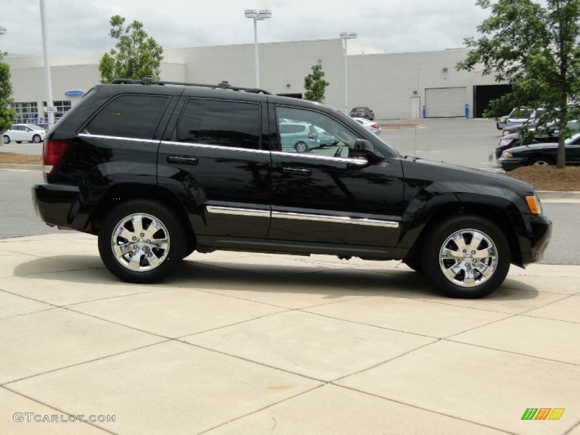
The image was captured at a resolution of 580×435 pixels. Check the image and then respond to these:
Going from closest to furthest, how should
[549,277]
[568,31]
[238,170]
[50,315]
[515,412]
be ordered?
[515,412], [50,315], [238,170], [549,277], [568,31]

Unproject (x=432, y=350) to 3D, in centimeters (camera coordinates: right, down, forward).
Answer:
(102, 95, 544)

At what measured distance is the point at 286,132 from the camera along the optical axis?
7.46 meters

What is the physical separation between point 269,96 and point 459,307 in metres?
2.75

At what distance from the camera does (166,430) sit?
392 cm

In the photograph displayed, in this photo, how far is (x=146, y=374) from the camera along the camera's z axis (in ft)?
15.6

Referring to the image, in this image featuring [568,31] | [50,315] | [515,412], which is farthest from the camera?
[568,31]

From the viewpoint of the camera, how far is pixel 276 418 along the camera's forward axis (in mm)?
4102

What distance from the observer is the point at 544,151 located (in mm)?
20141

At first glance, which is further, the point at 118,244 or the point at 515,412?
the point at 118,244

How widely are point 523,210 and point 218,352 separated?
3.52 metres

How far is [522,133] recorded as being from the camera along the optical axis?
19.5 m

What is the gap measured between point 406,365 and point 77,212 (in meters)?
3.71

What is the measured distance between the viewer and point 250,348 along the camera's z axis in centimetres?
535

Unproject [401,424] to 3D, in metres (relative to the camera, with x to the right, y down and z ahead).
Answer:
(0.60, 1.11, 4.07)

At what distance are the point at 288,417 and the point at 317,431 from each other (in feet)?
0.76

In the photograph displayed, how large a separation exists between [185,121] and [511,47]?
13.8m

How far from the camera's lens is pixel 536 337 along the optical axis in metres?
5.89

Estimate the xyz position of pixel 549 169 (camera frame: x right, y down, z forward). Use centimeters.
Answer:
(654, -122, 1919)

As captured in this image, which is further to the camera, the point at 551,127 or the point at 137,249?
the point at 551,127

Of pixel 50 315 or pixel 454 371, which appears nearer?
pixel 454 371

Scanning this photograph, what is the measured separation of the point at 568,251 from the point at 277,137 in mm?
5160

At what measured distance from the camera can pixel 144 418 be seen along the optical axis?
13.3 feet
